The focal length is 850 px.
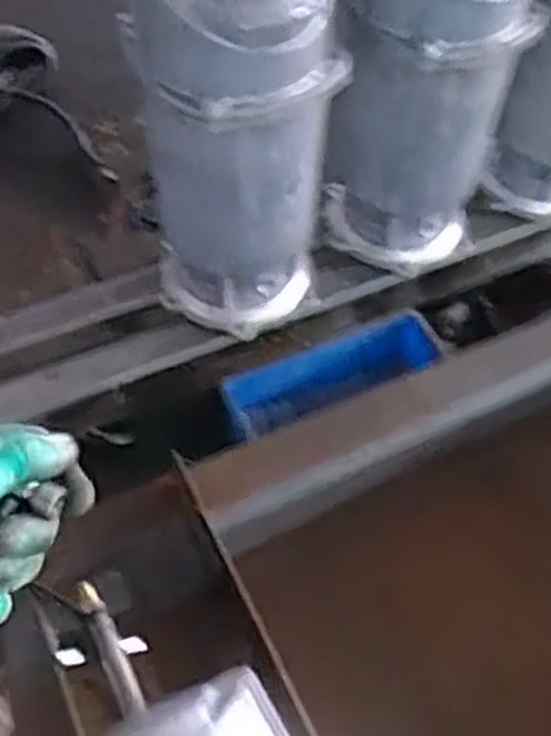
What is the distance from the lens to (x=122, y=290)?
0.730m

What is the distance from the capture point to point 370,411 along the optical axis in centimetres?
66.9

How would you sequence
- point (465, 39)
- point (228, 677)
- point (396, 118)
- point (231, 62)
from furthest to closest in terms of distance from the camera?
point (396, 118), point (465, 39), point (231, 62), point (228, 677)

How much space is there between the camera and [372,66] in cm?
60.5

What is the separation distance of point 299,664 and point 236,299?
41.4 centimetres

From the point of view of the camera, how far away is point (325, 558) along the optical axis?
2.975 ft

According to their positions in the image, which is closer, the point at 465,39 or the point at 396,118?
the point at 465,39

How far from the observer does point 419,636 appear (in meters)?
0.894

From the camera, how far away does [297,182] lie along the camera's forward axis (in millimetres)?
584

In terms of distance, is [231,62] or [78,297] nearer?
[231,62]

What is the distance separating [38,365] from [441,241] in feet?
1.206

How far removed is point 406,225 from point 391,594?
0.395 m

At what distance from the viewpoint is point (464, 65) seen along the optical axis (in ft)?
1.891

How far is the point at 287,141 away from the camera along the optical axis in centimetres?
54.7

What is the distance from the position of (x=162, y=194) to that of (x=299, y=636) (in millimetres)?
508

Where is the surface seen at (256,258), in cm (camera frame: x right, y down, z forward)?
(-1.5, -8.4, 64.7)

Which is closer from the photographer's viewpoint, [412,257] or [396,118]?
[396,118]

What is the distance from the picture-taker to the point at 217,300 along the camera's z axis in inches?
27.88

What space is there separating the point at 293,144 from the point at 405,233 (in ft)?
0.751

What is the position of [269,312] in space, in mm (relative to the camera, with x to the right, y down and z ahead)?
(-5, -47, 712)

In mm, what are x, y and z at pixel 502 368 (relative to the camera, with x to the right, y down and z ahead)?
(189, 0, 697)

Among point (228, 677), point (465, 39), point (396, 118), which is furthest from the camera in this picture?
point (396, 118)

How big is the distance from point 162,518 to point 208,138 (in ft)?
0.844
